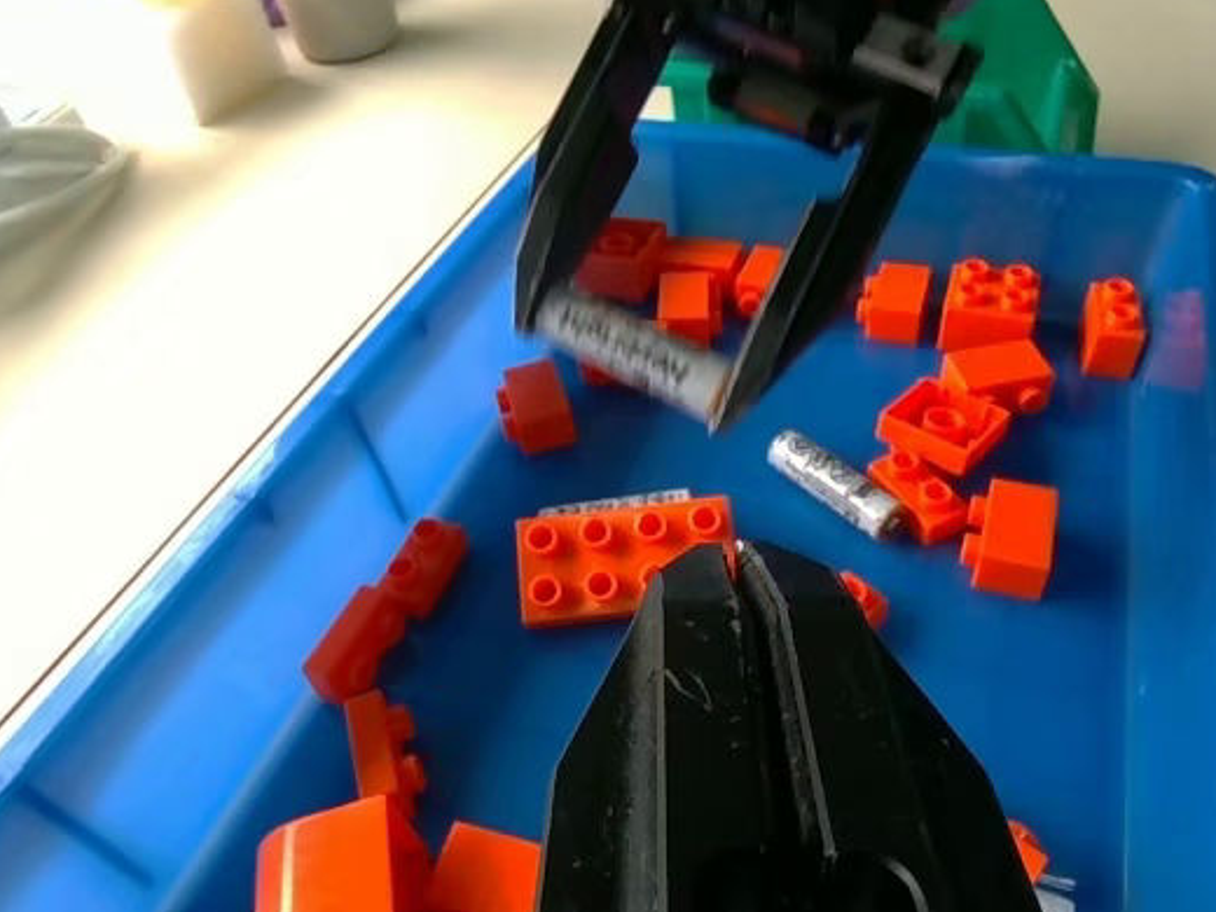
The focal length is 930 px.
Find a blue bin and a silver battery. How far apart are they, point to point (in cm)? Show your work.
Blue bin: pixel (1123, 707), depth ~ 21.5 cm
Silver battery: pixel (831, 480), depth ~ 26.1 cm
Gap in the image plane ~ 8.1 cm
Depth gap = 26.1 - 21.5 = 4.6 cm
Distance = sqrt(gap in the image plane**2 + depth gap**2) = sqrt(8.1**2 + 4.6**2) = 9.3 cm
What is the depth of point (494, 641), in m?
0.250
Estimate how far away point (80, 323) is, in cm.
39.1
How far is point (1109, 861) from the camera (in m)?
0.192
